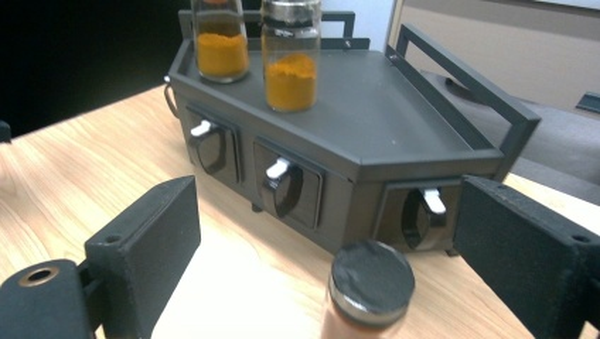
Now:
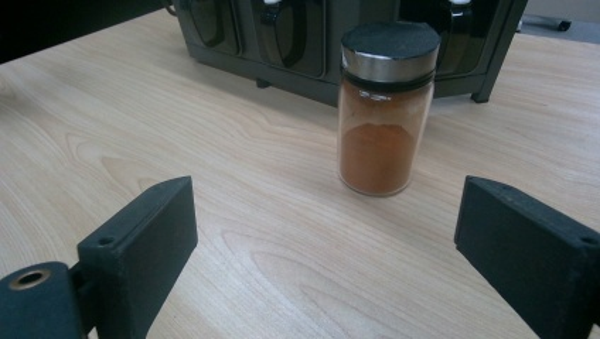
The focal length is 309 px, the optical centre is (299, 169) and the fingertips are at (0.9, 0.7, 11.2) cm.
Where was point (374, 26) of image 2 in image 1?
[360, 250]
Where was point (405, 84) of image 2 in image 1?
[381, 324]
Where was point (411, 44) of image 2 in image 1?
[389, 292]
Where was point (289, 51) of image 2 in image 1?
[284, 197]
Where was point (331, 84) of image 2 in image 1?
[323, 236]
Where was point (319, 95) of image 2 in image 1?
[310, 235]
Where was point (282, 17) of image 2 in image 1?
[281, 185]
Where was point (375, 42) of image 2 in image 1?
[360, 282]
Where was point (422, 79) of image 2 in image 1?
[393, 320]
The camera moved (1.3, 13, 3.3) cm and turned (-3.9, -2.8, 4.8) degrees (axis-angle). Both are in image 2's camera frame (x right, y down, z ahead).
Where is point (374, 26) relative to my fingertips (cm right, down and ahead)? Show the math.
In image 1: (360, 250)
Lens distortion: small
With the camera's turn undone = (360, 250) rotated by (3.9, 2.8, -4.8) degrees = (381, 223)
Shift in y = 223 - 26 = 197 px
Pixels from centre = 223 - 169 = 54 px
Depth = (focal length * move down - pixels from centre * move ahead) / shift = (309 * 13 - 54 * 3.3) / 197 = (4017 - 178.2) / 197 = 3838.8 / 197 = 19.5 cm
Right of the camera = (x - centre x) * depth / focal length = (374 - 299) * 19.5 / 309 = 4.7 cm
Down from the camera = (y - centre y) * depth / focal length = (26 - 169) * 19.5 / 309 = -9.0 cm
From the fingertips = (right, down, depth) - fingertips = (4.7, -9.0, 19.5) - (0.9, 0.7, 11.2) = (3.8, -9.7, 8.3) cm
Would the fingertips close on that exact spot? no
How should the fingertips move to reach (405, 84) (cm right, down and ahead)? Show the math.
In image 1: (381, 324)
Lens distortion: small
With the camera's turn undone = (381, 324) rotated by (3.9, 2.8, -4.8) degrees = (406, 293)
Shift in y = 293 - 84 = 209 px
Pixels from centre = 293 - 169 = 124 px
Depth = (focal length * move down - pixels from centre * move ahead) / shift = (309 * 13 - 124 * 3.3) / 209 = (4017 - 409.2) / 209 = 3607.8 / 209 = 17.3 cm
Right of the camera = (x - centre x) * depth / focal length = (405 - 299) * 17.3 / 309 = 5.9 cm
Down from the camera = (y - centre y) * depth / focal length = (84 - 169) * 17.3 / 309 = -4.8 cm
From the fingertips = (right, down, depth) - fingertips = (5.9, -4.8, 17.3) - (0.9, 0.7, 11.2) = (5.0, -5.5, 6.1) cm
Would the fingertips close on that exact spot? no
